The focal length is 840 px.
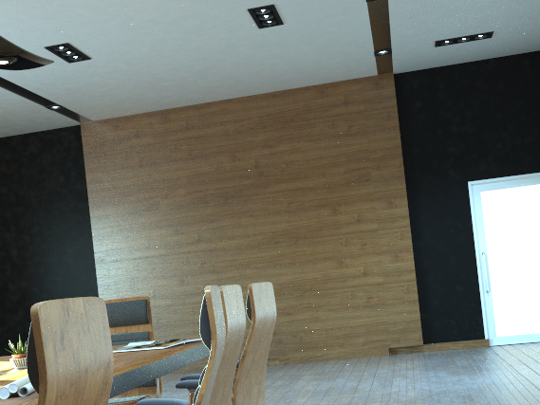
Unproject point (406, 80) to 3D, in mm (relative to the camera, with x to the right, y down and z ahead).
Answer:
(1793, -1602, 11510)

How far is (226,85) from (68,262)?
11.5 ft

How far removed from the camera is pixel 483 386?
753 cm

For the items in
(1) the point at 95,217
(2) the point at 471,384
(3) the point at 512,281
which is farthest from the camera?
(1) the point at 95,217

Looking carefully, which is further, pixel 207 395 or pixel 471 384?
pixel 471 384

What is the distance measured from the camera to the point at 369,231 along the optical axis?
11331 millimetres

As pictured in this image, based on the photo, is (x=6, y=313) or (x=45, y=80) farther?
(x=6, y=313)

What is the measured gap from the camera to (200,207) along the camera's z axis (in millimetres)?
11718

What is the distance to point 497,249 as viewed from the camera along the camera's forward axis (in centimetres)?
1118

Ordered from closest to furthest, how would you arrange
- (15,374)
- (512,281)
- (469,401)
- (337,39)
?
(15,374)
(469,401)
(337,39)
(512,281)

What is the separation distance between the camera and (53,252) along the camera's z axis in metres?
12.1

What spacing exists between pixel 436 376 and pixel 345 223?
3254mm

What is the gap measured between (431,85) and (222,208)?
3.20 meters

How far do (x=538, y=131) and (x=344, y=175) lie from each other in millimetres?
2511

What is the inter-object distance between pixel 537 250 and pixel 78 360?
32.8 feet

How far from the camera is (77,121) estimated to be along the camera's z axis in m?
12.0

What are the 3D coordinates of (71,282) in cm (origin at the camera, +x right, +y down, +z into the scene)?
(-289, 115, 1204)

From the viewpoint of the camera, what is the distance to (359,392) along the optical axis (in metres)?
7.93

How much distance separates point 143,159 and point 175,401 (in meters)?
8.78

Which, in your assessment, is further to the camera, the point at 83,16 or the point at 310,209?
the point at 310,209

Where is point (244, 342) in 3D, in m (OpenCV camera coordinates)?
(-0.35, 1.93, 11.47)

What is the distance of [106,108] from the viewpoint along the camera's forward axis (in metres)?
11.4

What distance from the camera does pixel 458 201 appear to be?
444 inches
